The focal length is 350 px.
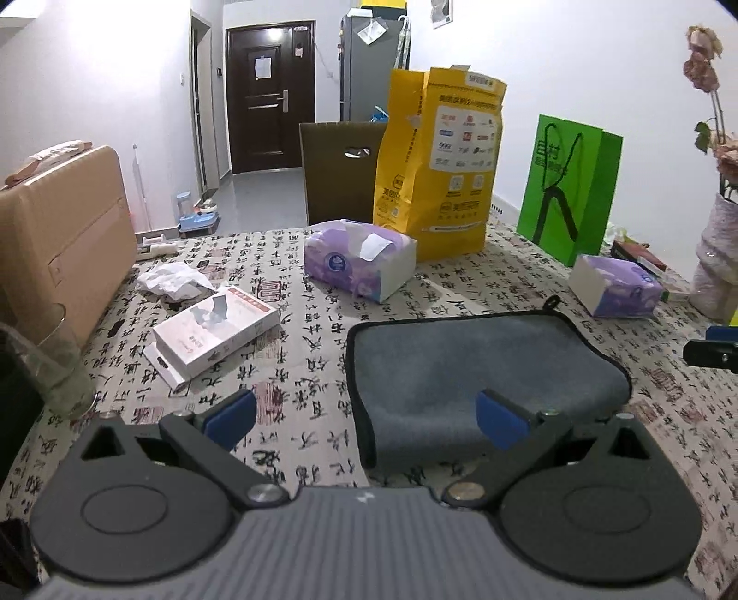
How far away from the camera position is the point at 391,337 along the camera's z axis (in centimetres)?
37.5

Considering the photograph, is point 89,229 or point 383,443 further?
point 89,229

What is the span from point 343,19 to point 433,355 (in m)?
3.113

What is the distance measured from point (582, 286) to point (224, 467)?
543 millimetres

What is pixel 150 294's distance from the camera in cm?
45.6

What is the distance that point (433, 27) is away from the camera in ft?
5.901

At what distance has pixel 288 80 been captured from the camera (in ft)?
12.054

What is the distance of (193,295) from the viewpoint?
1.450ft

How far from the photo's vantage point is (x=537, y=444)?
7.4cm

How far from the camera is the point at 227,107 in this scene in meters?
3.708

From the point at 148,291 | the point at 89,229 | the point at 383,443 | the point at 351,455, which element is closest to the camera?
the point at 383,443

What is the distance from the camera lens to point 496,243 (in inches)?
25.25

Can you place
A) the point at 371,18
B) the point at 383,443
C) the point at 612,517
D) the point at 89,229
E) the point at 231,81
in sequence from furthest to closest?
the point at 231,81 > the point at 371,18 > the point at 89,229 > the point at 383,443 > the point at 612,517

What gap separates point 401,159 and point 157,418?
0.478 m

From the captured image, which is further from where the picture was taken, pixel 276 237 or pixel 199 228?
pixel 199 228

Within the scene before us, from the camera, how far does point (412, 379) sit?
1.041 feet

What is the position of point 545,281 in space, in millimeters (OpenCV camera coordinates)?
(295, -44, 517)

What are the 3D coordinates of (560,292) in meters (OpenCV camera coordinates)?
(0.308, -0.025, 0.490)

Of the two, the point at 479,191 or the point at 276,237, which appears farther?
the point at 276,237

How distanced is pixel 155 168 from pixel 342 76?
68.81 inches

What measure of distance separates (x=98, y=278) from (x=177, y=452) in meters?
0.458

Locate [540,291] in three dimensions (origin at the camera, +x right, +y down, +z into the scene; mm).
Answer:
(270, -26, 492)
